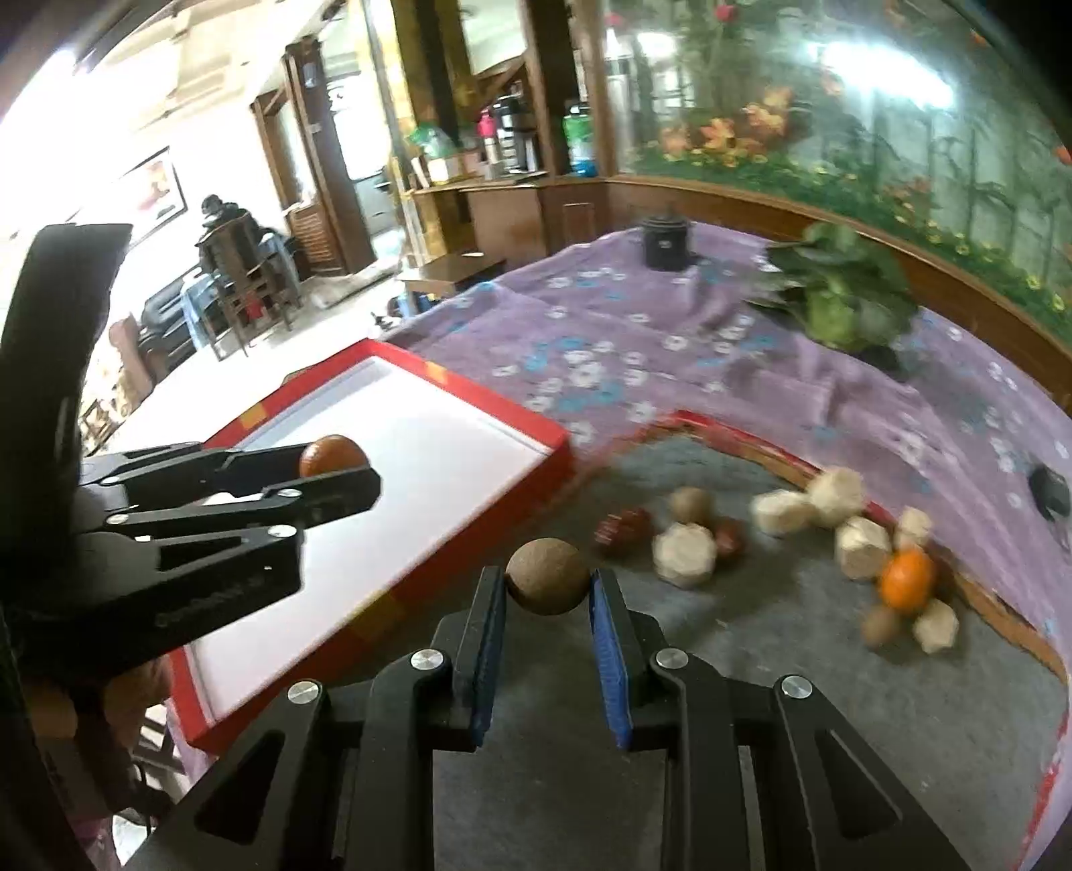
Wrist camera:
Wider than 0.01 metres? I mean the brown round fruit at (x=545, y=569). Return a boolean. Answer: true
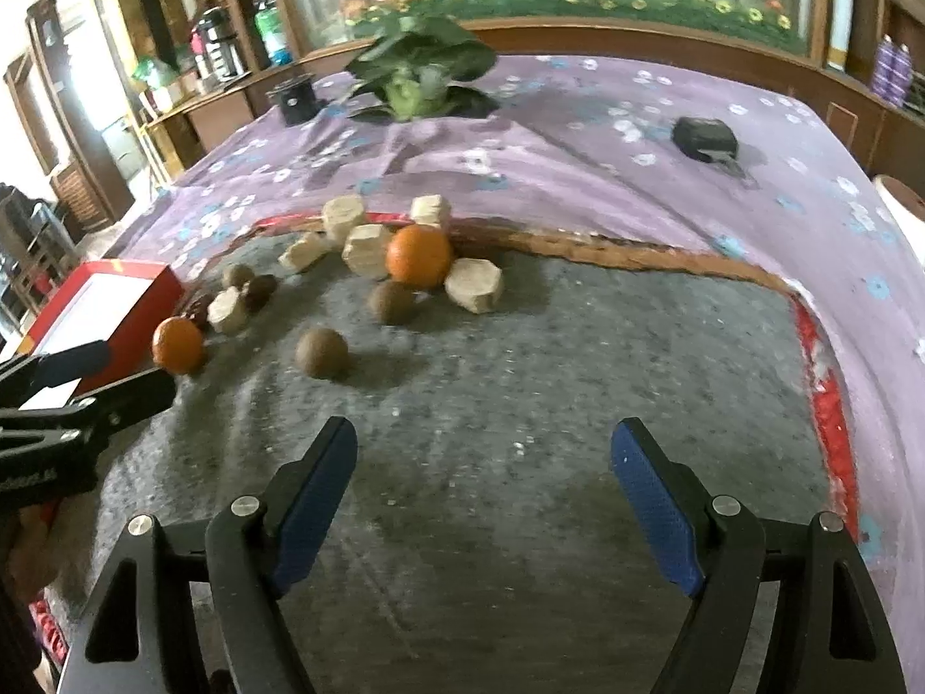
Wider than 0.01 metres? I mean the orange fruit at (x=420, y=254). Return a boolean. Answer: true
